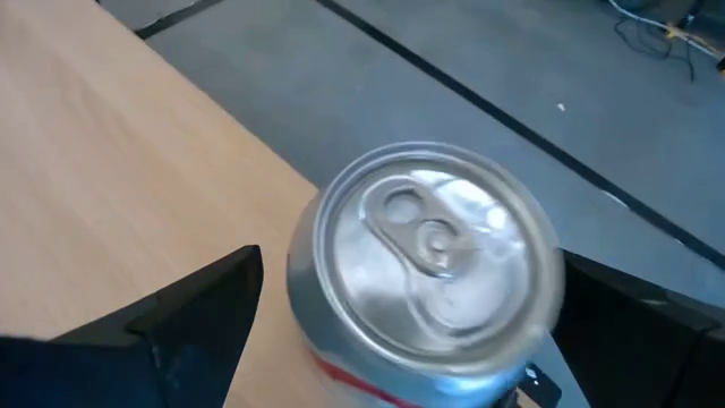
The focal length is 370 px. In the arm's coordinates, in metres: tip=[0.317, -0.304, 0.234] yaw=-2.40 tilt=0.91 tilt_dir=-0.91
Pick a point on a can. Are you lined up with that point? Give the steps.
Can: at (426, 272)
Going straight down, the gripper lands at: (396, 264)
Offset right in the image ~ 0.001 m
Offset up in the image ~ -0.012 m
Image right, in the arm's axes = (cos(yaw), sin(yaw)) = (cos(-2.40), sin(-2.40)) = (-0.737, -0.675)
Image up, in the arm's axes = (-sin(yaw), cos(yaw)) = (0.675, -0.737)
Move = offset right * image right + offset up * image up = 0.001 * (-0.737, -0.675) + (-0.012) * (0.675, -0.737) = (-0.009, 0.008) m
Target = tip + move = (0.317, -0.304) + (-0.009, 0.008) = (0.308, -0.296) m
Length of the move = sqrt((-0.009)**2 + 0.008**2) = 0.012 m
Lined up (within 0.02 m)? 0.012 < 0.02, so yes
